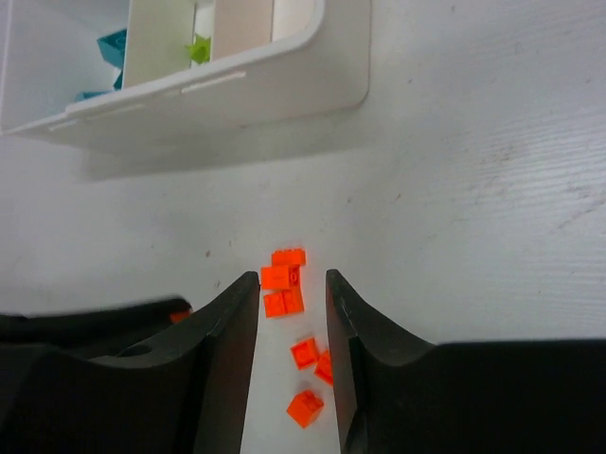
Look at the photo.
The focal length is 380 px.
Question: Estimate the real-world distance between point <572, 112> and point <77, 429>.
A) 19.9 inches
B) 13.5 inches
C) 9.2 inches
Answer: C

Question: Quick one: depth of point <404, 293>?
A) 8.8 inches
B) 5.3 inches
Answer: A

Question: Tell me the distance from the camera to point <572, 112>.
A) 16.6 inches
B) 24.9 inches
C) 7.4 inches
D) 11.1 inches
Answer: C

Question: Which is further into the scene, point <275, 349> or point <336, 314>?
A) point <336, 314>
B) point <275, 349>
Answer: B

Question: Is it the case that point <514, 25> lies farther from the camera than point <107, 290>?
A) Yes
B) No
Answer: B

Question: Calculate the distance from point <514, 25> to point <275, 349>.
A) 9.8 inches
B) 15.3 inches
Answer: A

Question: Depth to point <77, 429>, please.
A) 1.4 inches
B) 2.9 inches
Answer: A

